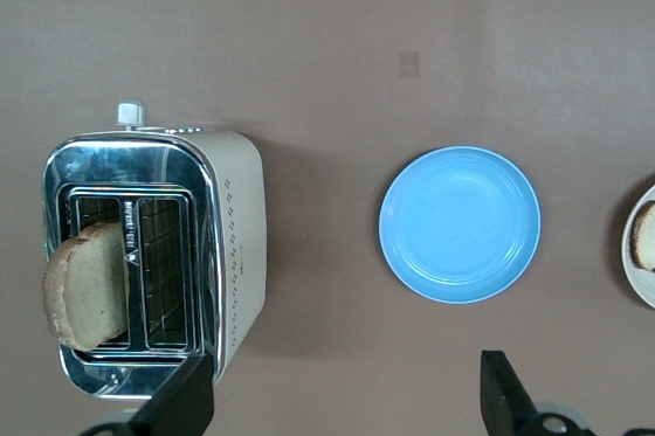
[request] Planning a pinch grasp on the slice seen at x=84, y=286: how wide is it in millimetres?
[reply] roughly 69 mm
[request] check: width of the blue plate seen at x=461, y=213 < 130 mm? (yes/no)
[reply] no
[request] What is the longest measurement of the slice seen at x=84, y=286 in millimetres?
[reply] roughly 98 mm
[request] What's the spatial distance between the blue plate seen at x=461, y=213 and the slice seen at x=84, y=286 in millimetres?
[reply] roughly 403 mm
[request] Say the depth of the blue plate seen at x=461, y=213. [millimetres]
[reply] roughly 569 mm
